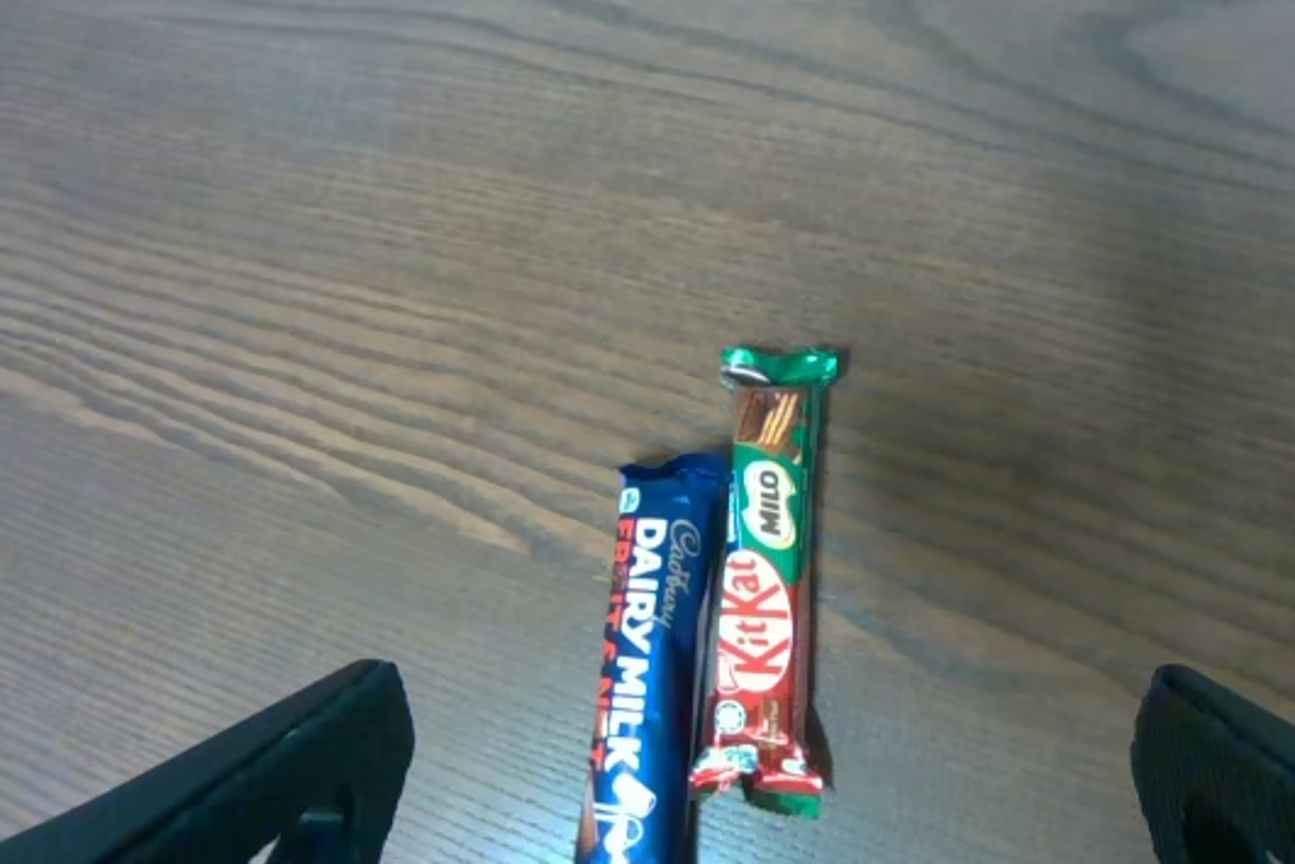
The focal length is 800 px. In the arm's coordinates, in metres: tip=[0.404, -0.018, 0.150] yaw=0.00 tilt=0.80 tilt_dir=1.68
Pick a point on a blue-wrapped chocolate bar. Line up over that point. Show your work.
Blue-wrapped chocolate bar: pixel (674, 494)
Going straight down, the gripper lands at: (810, 704)
Offset right in the image ≈ -0.042 m
Offset up in the image ≈ 0.062 m
Image right, in the arm's axes = (cos(yaw), sin(yaw)) = (cos(0.00), sin(0.00)) = (1.000, 0.000)
Image up, in the arm's axes = (-sin(yaw), cos(yaw)) = (0.000, 1.000)
Move = offset right · image right + offset up · image up = -0.042 · (1.000, 0.000) + 0.062 · (0.000, 1.000) = (-0.042, 0.062) m
Goal = tip + move = (0.404, -0.018) + (-0.042, 0.062) = (0.362, 0.044) m
Length of the move = √((-0.042)² + 0.062²) = 0.075 m
Lined up already (within 0.02 m)? 0.075 ≥ 0.02, so no
